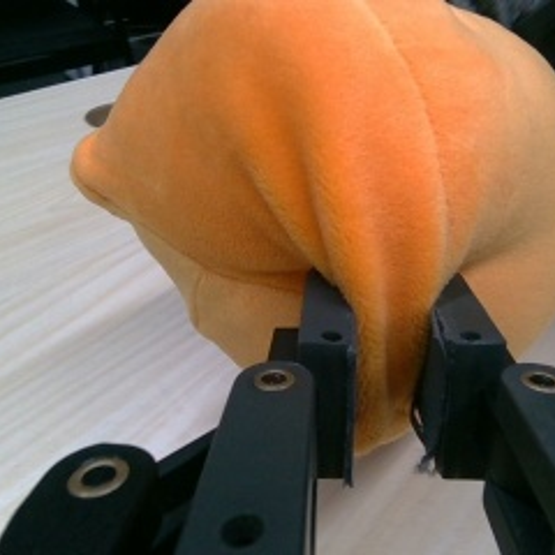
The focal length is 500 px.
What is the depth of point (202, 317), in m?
0.12
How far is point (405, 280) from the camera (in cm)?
8.4
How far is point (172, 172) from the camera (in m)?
0.09
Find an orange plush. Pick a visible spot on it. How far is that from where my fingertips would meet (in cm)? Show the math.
Where the fingertips would meet: at (383, 306), depth ~ 11.2 cm
Orange plush: at (343, 137), depth ~ 7.6 cm
Forward = object depth - fingertip depth = 7.6 - 11.2 = -3.6 cm
Right of the fingertips ~ -0.9 cm
Down from the fingertips ~ -2.8 cm
Distance = sqrt(forward**2 + right**2 + down**2) = sqrt((-3.6)**2 + (-0.9)**2 + (-2.8)**2) = 4.6 cm
